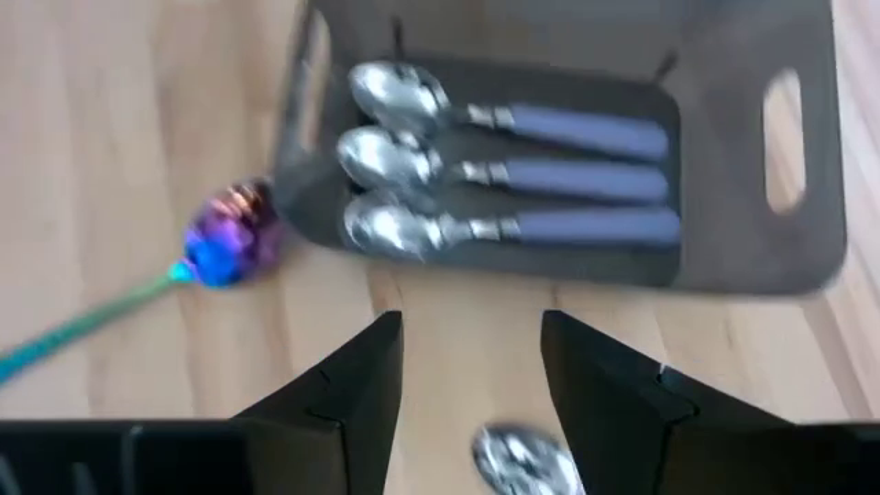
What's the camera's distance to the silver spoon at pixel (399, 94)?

220 mm

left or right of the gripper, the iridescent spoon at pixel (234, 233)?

Left

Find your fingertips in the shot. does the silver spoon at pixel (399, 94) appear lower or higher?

Higher

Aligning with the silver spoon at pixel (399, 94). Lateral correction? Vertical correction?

Left: 29 mm / up: 50 mm

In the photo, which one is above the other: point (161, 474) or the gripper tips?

The gripper tips

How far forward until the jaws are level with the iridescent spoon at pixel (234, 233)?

93 mm

